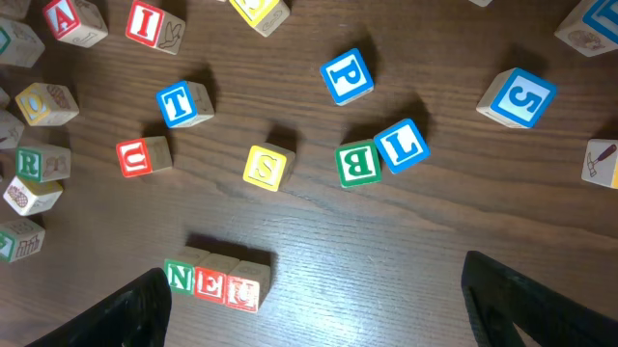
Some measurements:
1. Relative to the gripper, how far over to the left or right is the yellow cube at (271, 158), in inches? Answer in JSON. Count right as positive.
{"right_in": -1.1}
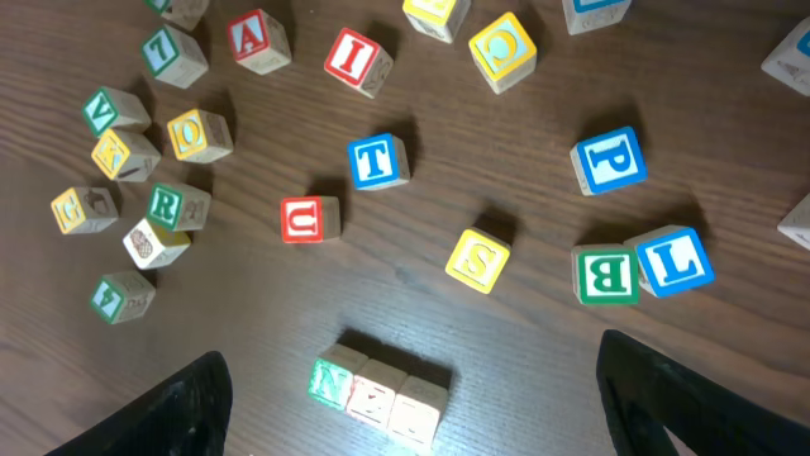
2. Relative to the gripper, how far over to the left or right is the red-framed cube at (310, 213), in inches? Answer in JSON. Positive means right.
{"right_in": -2.4}
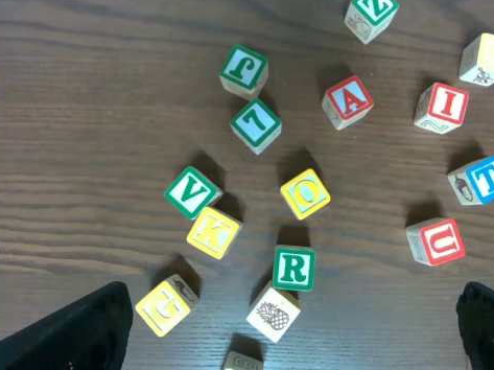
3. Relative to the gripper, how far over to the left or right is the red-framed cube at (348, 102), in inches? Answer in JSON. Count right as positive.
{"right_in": 1.8}
